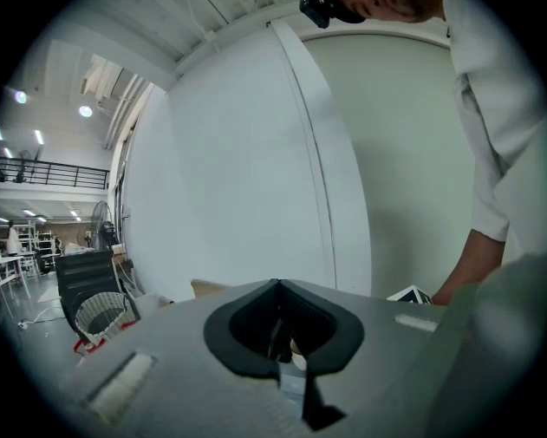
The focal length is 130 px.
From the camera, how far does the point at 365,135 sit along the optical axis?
417mm

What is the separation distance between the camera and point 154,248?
75.2cm

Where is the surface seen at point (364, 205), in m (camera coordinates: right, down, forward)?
(0.230, -0.035, 0.290)

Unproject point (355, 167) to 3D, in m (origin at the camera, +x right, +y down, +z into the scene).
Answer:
(0.216, -0.134, 0.295)

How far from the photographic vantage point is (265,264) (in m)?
0.418

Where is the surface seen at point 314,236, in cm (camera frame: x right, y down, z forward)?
(11.5, 4.9, 35.6)

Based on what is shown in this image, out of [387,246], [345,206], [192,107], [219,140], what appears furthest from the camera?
[192,107]

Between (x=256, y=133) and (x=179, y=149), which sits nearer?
(x=256, y=133)

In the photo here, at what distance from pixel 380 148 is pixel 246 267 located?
70.0 cm

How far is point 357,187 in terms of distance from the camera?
0.975ft

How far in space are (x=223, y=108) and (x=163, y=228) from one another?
765 mm

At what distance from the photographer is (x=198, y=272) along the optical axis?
1.814ft

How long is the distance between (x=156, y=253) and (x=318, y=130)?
118.0 cm

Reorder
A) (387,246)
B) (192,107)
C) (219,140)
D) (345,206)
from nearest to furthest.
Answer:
(345,206)
(387,246)
(219,140)
(192,107)

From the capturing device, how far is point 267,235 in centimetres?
41.5

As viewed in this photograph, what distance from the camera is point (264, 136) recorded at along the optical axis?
1.350 ft

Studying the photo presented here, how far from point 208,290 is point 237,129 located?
682mm

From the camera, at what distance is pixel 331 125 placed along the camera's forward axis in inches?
12.42

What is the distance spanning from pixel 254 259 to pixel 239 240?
0.086 m

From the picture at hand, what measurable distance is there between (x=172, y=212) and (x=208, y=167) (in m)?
0.354

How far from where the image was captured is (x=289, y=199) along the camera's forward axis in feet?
1.259

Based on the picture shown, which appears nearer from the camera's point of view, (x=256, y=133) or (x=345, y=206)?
(x=345, y=206)

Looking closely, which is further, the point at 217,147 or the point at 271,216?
the point at 217,147
